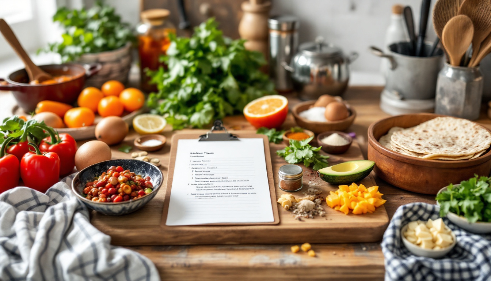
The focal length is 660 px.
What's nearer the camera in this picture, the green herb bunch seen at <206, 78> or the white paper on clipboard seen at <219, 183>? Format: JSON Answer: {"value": "white paper on clipboard"}
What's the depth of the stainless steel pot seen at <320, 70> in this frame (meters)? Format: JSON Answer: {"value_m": 1.545}
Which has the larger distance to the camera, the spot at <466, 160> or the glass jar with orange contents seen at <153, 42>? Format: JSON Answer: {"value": "glass jar with orange contents seen at <153, 42>"}
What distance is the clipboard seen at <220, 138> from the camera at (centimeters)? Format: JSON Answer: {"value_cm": 136.8}
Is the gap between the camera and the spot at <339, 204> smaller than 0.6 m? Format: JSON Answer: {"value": false}
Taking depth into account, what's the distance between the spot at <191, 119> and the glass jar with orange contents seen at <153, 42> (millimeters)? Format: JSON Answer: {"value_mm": 287}
